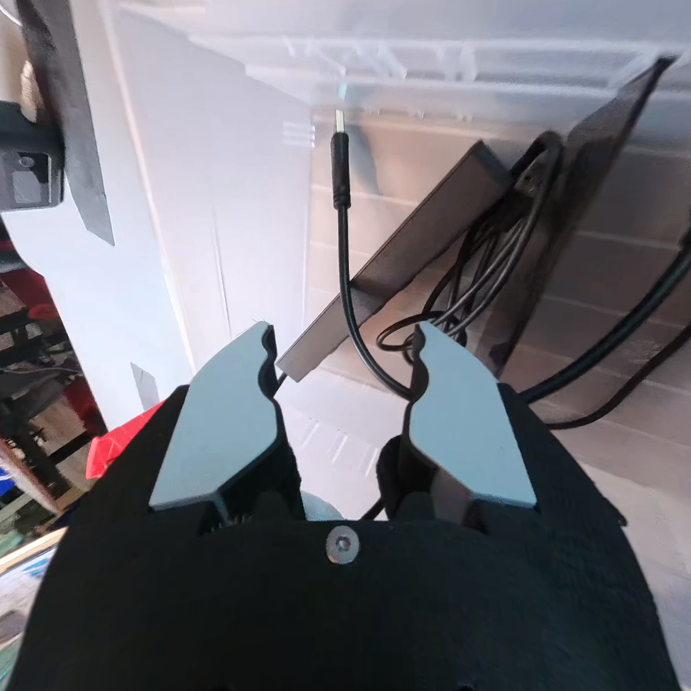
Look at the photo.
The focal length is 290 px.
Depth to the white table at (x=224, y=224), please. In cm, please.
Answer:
Its depth is about 20.3 centimeters.
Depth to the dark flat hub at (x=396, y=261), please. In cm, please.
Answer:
Its depth is about 13.9 centimeters.
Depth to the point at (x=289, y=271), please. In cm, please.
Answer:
Its depth is about 22.1 centimeters.
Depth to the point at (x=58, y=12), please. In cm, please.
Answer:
Its depth is about 19.4 centimeters.
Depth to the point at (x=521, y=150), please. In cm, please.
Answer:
Its depth is about 13.6 centimeters.
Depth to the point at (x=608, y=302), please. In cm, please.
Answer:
Its depth is about 15.2 centimeters.
